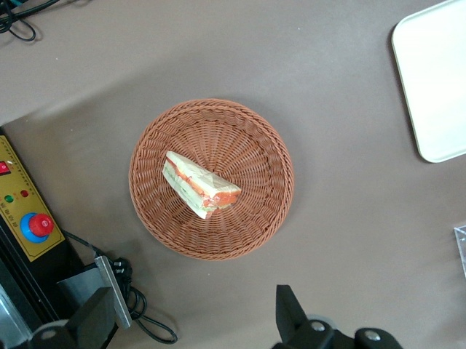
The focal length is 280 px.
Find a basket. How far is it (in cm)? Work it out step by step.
Location: (219, 134)
Edges: (129, 179), (293, 179)
Size in the image = 293 - 129 = 164 px
Physical size ≈ 29.2 cm
Distance from the camera = focal length · physical size / size in the image = 280 · 29.2 / 164 = 49.9 cm
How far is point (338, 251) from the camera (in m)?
0.572
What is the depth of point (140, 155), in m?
0.498
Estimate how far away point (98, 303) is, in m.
0.122
